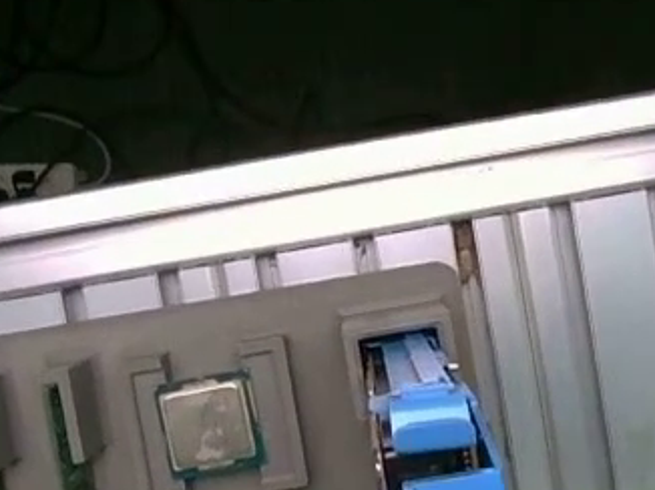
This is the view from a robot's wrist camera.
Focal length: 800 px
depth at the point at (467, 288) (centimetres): 32.2
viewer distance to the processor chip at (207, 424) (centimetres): 30.4
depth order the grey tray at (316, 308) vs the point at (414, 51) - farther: point at (414, 51)
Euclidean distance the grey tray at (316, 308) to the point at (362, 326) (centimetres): 3.7
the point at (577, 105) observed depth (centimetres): 31.2
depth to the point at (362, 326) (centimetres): 28.0
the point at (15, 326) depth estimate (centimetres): 32.6
